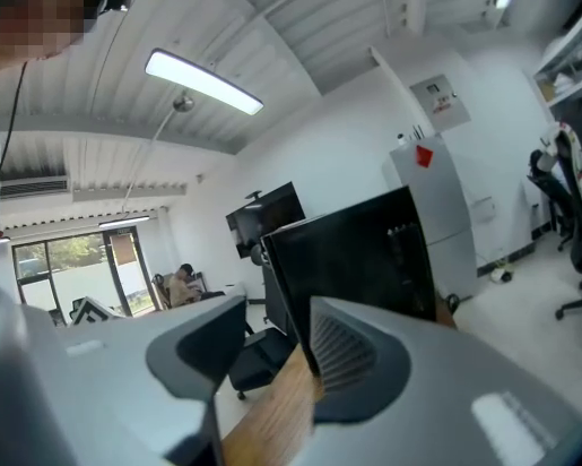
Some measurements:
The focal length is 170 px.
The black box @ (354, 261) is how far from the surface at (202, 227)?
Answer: around 3.57 metres
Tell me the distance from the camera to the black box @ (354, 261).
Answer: around 0.36 metres
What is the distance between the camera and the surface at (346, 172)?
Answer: around 1.93 metres
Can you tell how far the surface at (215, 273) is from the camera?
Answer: around 3.35 metres
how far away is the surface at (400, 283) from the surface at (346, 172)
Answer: around 1.86 metres
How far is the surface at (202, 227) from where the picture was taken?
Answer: around 3.31 metres
